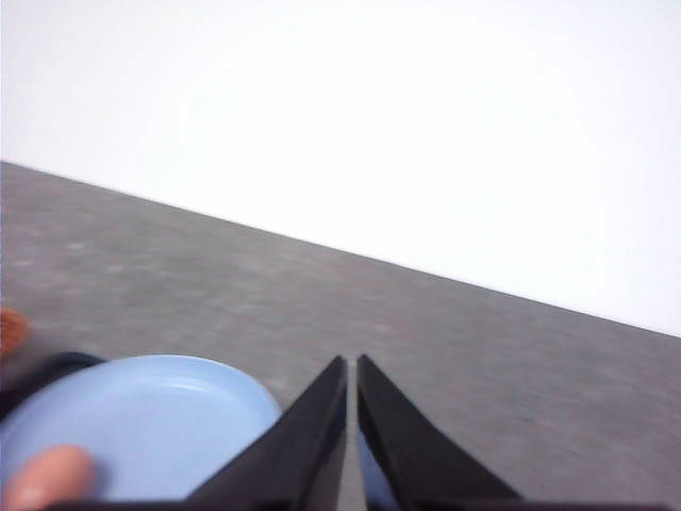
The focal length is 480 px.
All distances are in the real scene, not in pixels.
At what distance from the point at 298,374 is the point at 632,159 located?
504 millimetres

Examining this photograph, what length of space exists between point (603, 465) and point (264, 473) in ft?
1.618

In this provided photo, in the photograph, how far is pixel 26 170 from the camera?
0.831m

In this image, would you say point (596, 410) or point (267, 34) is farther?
point (267, 34)

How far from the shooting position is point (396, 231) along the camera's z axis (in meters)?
0.751

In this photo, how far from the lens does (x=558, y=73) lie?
1.983 feet

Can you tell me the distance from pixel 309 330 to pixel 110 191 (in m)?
0.484

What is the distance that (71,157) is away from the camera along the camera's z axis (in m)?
0.830

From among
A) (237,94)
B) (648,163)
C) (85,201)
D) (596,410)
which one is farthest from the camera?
(85,201)

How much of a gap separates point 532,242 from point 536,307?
10.2cm

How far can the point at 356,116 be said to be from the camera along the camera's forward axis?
2.254ft

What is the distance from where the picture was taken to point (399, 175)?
27.96 inches

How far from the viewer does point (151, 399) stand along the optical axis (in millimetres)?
412

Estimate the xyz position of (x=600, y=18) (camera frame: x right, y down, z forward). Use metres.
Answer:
(0.296, -0.278, 0.569)

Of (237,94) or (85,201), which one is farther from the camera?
(85,201)

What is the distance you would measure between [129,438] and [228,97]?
1.670 feet

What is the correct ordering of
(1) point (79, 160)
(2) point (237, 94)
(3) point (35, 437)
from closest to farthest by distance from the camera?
1. (3) point (35, 437)
2. (2) point (237, 94)
3. (1) point (79, 160)

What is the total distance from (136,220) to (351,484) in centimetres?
53.5

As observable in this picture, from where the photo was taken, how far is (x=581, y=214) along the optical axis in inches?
26.49

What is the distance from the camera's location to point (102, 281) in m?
0.579

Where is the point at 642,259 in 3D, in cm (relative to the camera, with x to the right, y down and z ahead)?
(41.1, 0.7, 68.0)

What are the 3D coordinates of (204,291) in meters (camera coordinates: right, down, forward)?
(-0.180, 0.046, 0.600)

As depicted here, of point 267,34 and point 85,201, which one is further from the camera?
point 85,201
